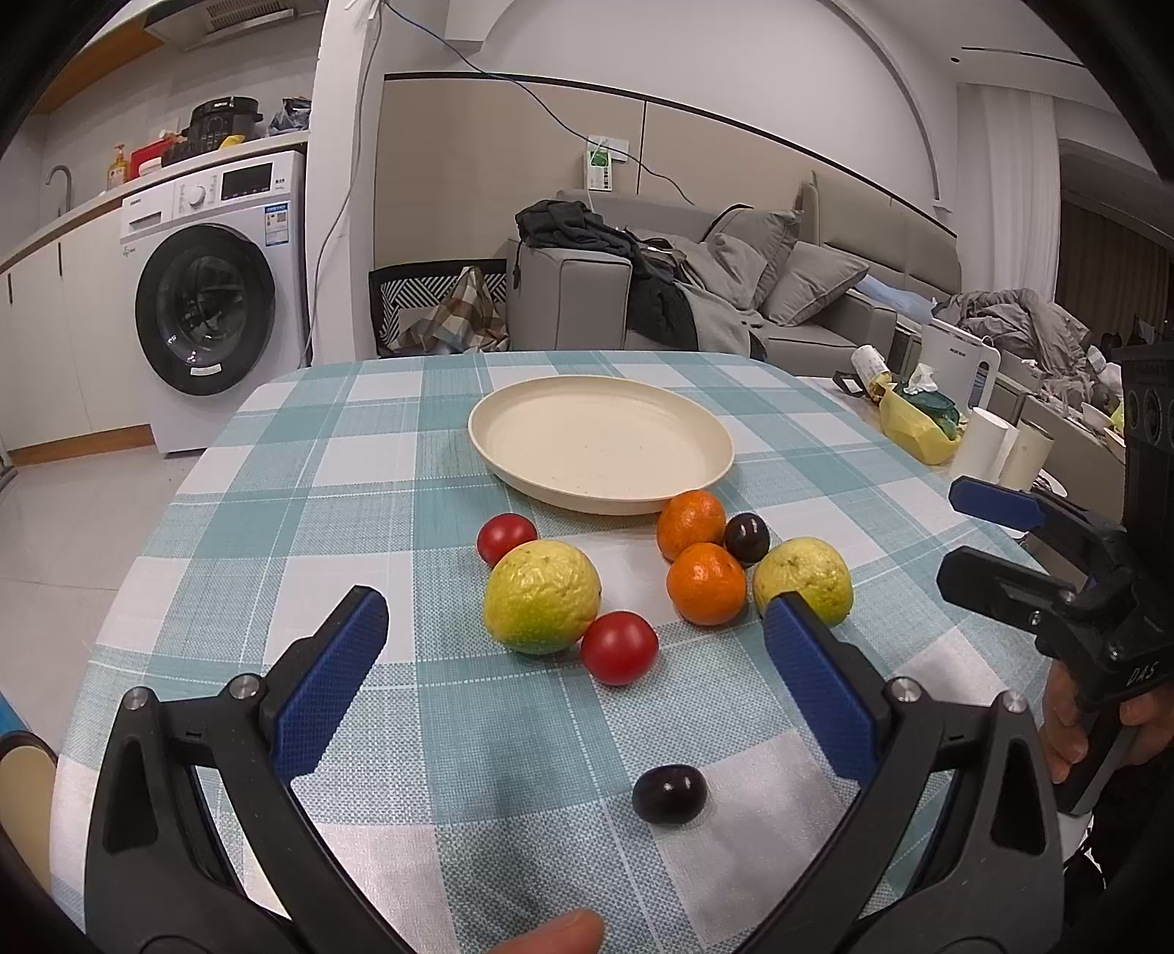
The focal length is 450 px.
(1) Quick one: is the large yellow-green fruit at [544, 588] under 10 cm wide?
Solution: yes
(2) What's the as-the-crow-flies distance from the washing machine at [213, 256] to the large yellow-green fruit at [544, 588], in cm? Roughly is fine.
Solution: 127
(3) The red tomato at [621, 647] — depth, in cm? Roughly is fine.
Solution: 16
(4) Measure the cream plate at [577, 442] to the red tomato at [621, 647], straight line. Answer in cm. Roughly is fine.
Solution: 21
